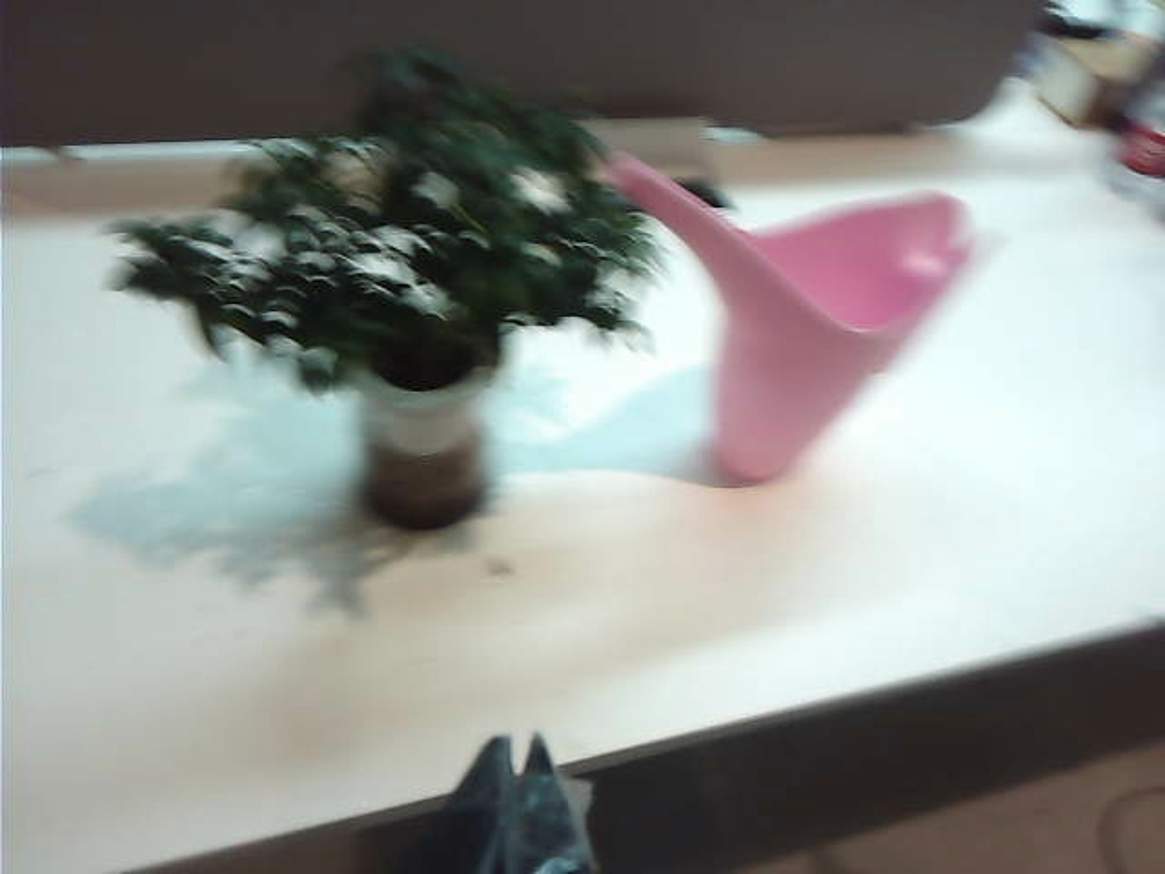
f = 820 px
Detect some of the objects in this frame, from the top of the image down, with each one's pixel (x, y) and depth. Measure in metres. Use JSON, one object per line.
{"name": "cardboard box", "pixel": [1087, 82], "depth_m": 1.159}
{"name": "green potted plant", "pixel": [395, 257], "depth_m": 0.418}
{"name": "pink watering can", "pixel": [816, 308], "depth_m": 0.497}

